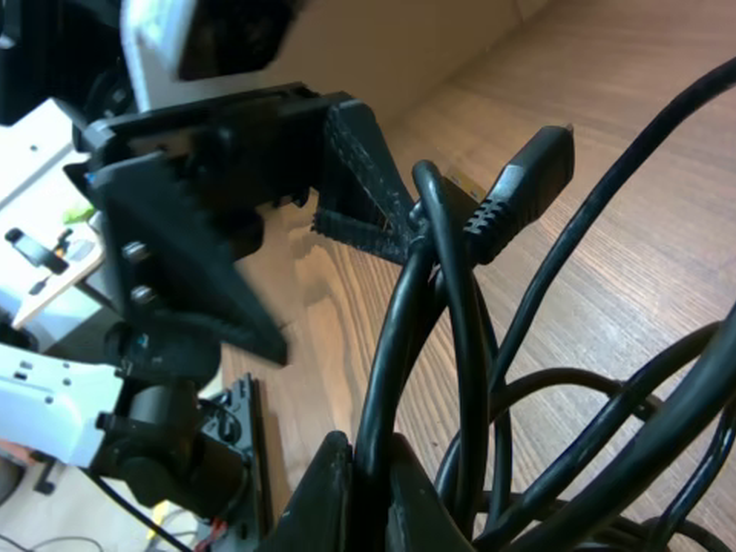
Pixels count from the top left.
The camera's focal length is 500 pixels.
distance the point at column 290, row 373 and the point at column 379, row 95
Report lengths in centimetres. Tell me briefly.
That's roughly 52.4 cm.
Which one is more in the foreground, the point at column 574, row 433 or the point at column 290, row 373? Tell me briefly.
The point at column 574, row 433 is in front.
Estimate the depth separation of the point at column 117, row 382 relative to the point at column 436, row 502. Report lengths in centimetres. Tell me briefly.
About 32.7 cm.
